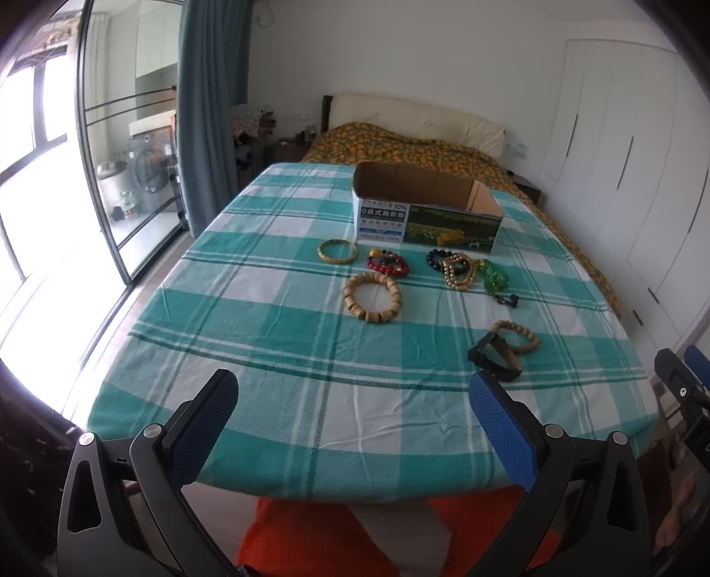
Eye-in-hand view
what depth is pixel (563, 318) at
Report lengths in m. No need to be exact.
It's about 0.38 meters away.
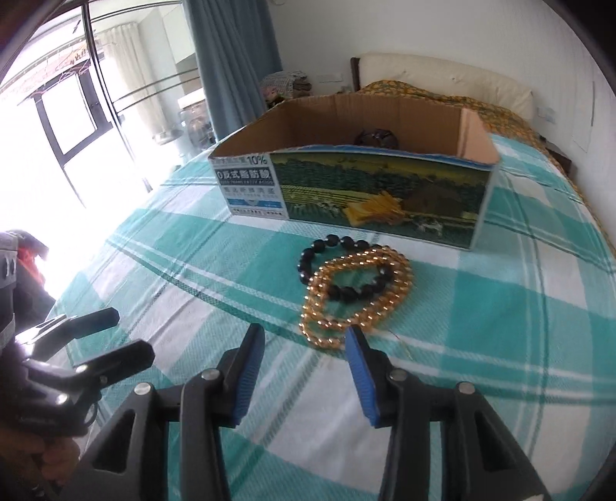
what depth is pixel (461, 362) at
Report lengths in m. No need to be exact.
It's about 0.12 meters away.
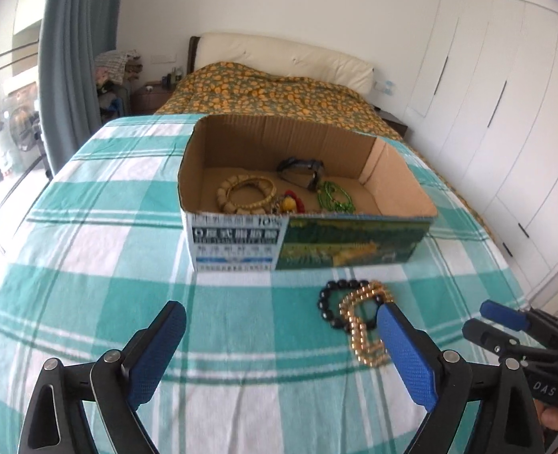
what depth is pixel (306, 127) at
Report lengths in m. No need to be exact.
It's about 0.35 meters away.
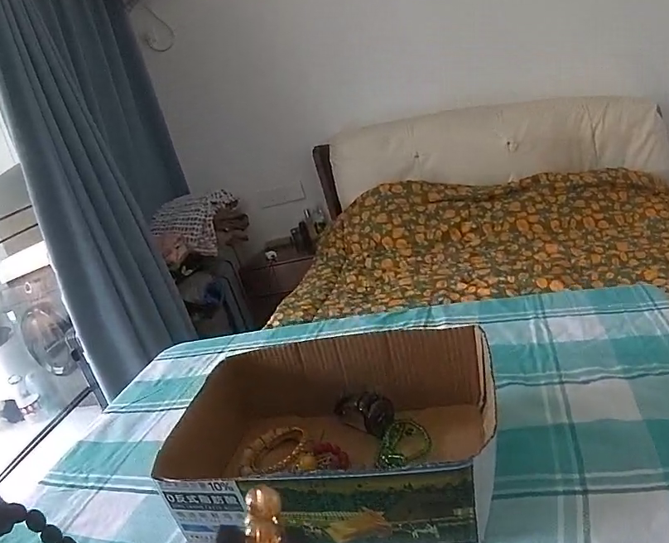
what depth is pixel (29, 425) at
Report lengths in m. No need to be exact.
It's about 2.53 meters away.
